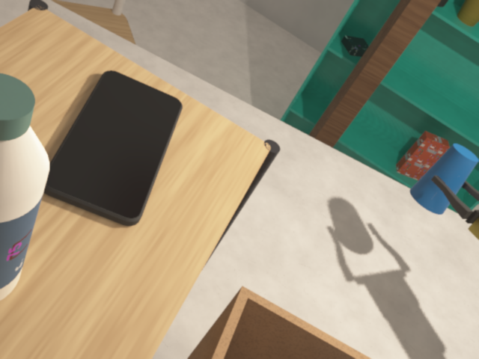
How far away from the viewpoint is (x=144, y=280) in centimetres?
39.0

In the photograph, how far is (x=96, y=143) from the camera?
44.2 centimetres

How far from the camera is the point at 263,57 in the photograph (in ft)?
9.137

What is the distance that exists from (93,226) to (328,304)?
26.23 inches

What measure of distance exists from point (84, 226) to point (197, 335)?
49.6 centimetres

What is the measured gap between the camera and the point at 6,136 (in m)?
0.257

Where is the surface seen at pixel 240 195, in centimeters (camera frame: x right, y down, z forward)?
(0.1, 1.3, 47.9)

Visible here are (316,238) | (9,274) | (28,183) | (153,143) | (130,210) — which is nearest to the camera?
(28,183)

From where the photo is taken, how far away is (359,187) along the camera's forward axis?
1.240m

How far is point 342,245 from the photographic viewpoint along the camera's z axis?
1101 millimetres

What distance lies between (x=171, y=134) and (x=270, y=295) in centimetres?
53.5

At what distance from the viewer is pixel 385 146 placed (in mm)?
2169

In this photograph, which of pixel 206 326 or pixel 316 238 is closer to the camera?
pixel 206 326

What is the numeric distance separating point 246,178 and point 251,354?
30.4 cm

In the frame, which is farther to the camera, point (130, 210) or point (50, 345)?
point (130, 210)

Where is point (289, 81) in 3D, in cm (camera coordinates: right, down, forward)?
(23.0, -45.1, 273.5)

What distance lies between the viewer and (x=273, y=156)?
0.537 m
